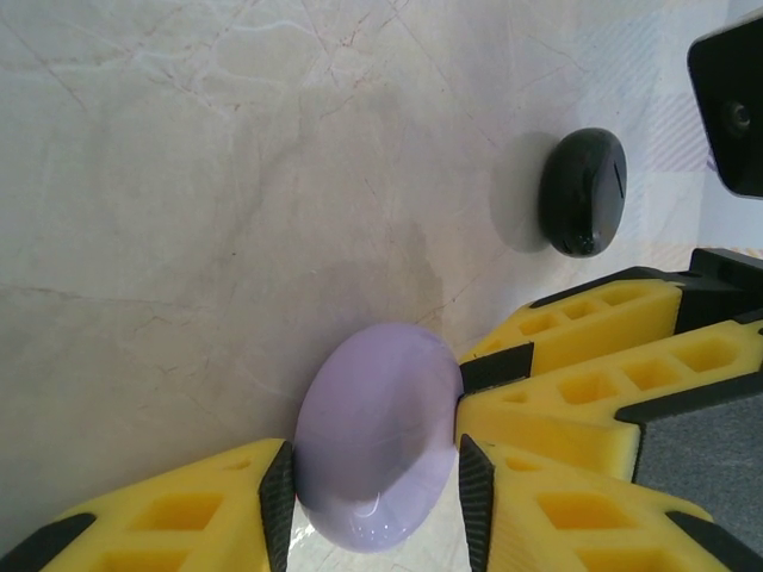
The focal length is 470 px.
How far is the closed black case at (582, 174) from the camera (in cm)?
17.4
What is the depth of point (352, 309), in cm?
10.8
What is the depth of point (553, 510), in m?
0.067
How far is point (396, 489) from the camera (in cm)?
9.5
